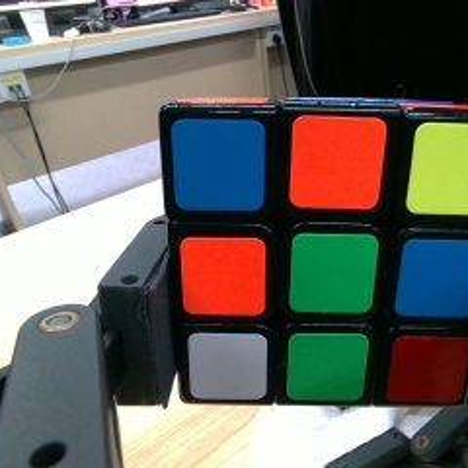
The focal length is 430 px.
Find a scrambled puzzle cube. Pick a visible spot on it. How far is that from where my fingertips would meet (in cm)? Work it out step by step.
Where the fingertips would meet: at (310, 241), depth ≈ 11.2 cm
Scrambled puzzle cube: at (334, 264), depth ≈ 8.4 cm
Forward = object depth − fingertip depth = 8.4 − 11.2 = -2.8 cm
Right of the fingertips ≈ 0.2 cm
Down from the fingertips ≈ 0.4 cm
Total distance = √(forward² + right² + down²) = √((-2.8)² + 0.2² + 0.4²) = 2.8 cm
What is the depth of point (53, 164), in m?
1.479
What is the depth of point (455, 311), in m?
0.086
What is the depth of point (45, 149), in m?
1.444
